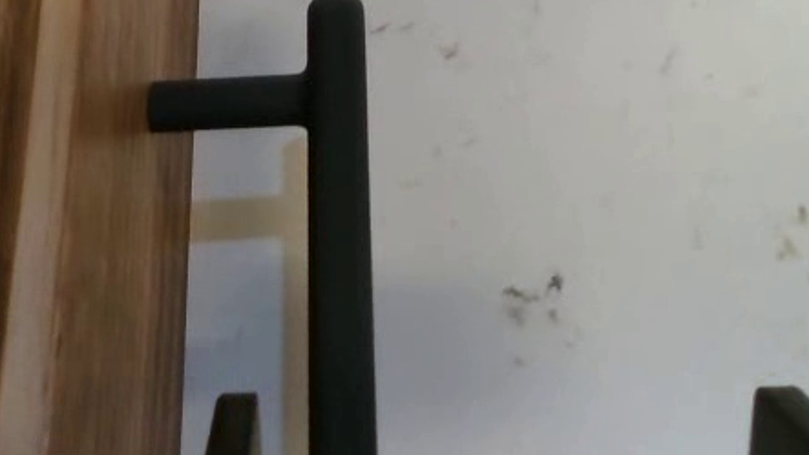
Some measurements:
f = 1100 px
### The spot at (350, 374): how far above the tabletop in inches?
about 1.9 inches

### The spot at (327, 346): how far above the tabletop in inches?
about 2.0 inches

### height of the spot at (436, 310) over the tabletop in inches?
about 0.0 inches

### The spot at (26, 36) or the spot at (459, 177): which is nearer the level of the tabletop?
the spot at (459, 177)

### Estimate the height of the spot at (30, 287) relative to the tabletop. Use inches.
about 4.9 inches

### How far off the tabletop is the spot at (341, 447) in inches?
about 1.9 inches

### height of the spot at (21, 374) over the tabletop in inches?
about 4.9 inches

